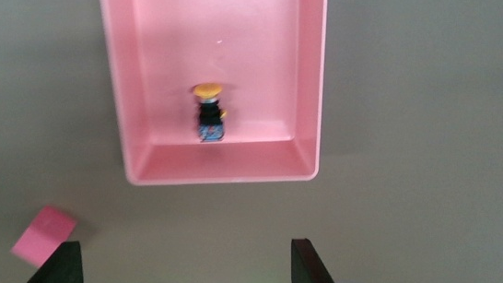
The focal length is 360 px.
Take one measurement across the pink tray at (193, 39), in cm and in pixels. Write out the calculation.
True size ~ 24.2 cm
Edges: (107, 42), (323, 35)
Size in pixels = sqrt((323 - 107)**2 + (42 - 35)**2) = 216 px
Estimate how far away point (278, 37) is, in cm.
48.5
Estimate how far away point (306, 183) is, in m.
0.562
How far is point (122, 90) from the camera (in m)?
0.436
